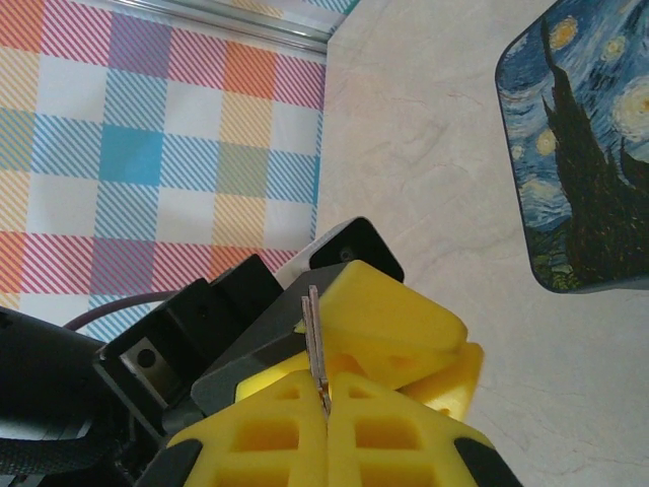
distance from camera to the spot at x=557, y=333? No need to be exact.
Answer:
about 25 cm
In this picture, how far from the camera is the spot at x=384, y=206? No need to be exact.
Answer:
about 46 cm
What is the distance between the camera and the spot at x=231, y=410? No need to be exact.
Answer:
about 7 cm
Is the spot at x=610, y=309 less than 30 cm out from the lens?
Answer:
yes
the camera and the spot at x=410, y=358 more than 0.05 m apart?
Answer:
yes
